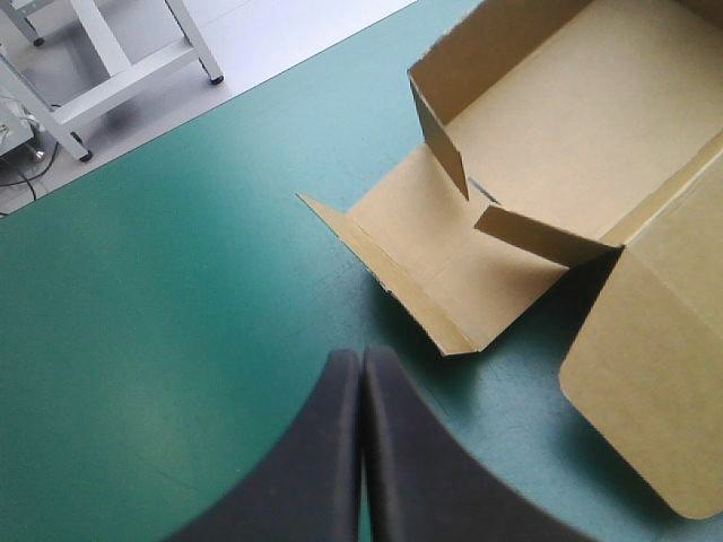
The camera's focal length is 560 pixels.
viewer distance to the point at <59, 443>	0.525 m
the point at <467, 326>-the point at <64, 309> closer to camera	the point at <467, 326>
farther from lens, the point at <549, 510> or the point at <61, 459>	the point at <61, 459>
